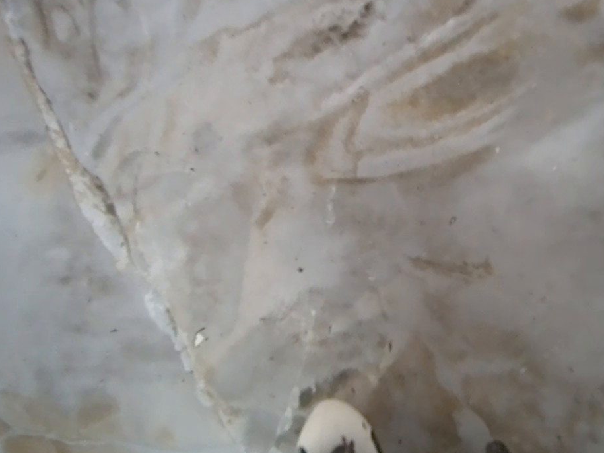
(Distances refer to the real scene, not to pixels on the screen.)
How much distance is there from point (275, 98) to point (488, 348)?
0.243 feet

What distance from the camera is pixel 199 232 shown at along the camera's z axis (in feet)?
0.414

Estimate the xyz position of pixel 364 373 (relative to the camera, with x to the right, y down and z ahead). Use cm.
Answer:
(1.5, 3.3, 10.7)

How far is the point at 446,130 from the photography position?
0.302ft

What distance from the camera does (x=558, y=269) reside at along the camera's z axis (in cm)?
8.3

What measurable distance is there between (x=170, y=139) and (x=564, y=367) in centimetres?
10.9

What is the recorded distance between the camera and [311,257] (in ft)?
0.364

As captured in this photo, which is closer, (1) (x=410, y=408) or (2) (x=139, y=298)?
(1) (x=410, y=408)

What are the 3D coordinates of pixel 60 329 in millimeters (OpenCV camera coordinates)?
(-66, 28, 153)

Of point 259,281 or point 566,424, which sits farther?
point 259,281

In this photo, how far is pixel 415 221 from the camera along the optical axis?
97mm

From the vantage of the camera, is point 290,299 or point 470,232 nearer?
point 470,232

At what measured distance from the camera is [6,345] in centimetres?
16.5

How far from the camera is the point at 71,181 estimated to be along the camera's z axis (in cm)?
14.6

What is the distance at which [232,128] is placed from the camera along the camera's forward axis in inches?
4.67

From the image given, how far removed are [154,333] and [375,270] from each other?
0.219ft

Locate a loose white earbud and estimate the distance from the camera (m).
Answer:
(338,426), 0.110 m

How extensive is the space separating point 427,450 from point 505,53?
0.085m
